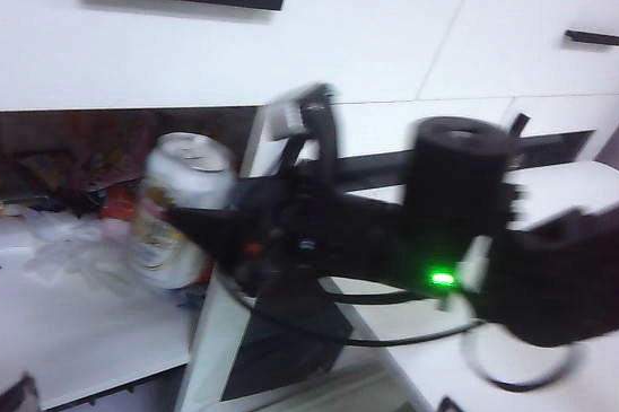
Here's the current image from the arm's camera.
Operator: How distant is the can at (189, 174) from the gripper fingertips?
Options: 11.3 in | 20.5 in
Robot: 11.3 in
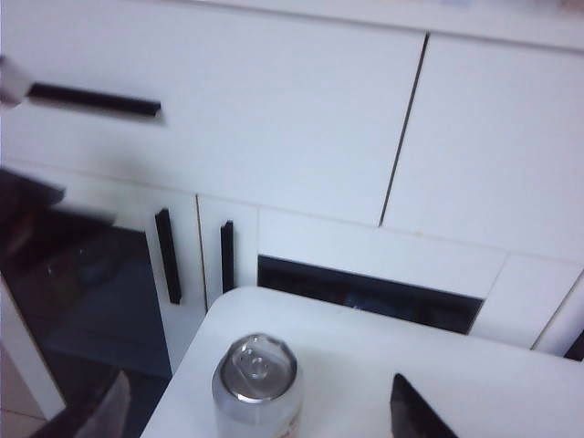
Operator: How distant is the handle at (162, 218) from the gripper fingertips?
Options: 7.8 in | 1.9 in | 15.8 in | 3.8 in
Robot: 15.8 in
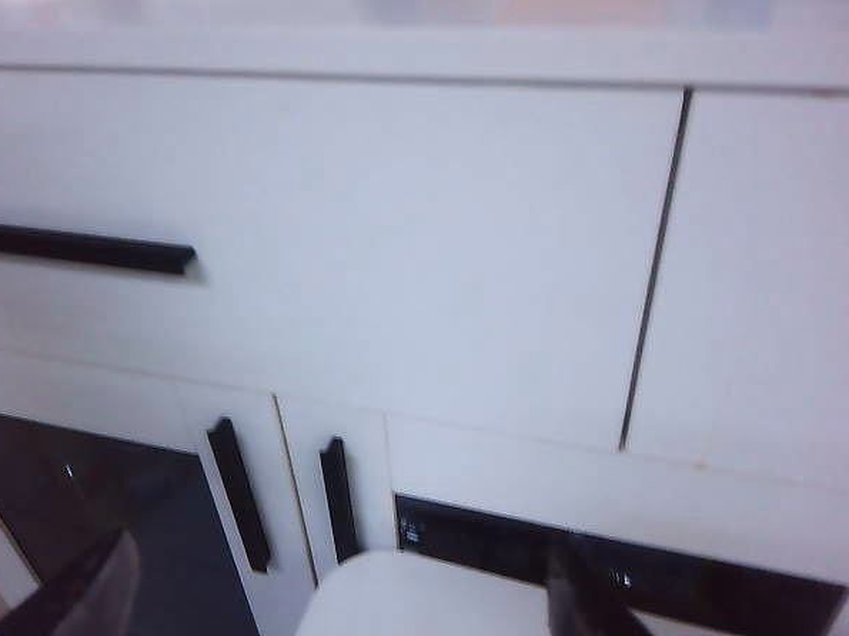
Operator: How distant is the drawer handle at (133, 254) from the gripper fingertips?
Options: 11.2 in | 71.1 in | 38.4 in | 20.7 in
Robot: 11.2 in
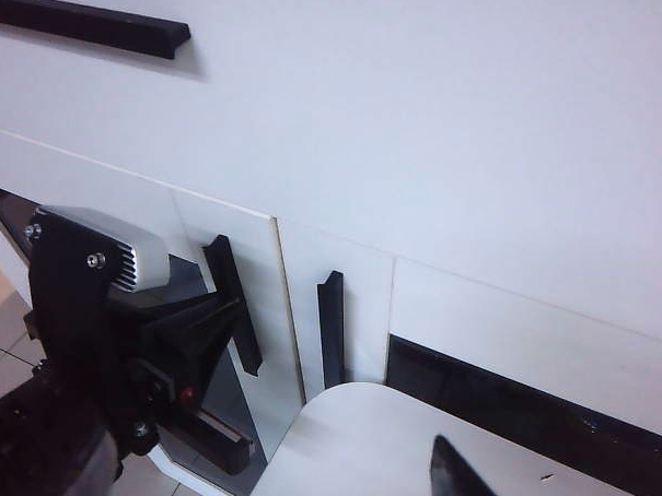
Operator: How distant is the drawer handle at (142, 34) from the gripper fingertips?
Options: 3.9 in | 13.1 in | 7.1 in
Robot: 7.1 in
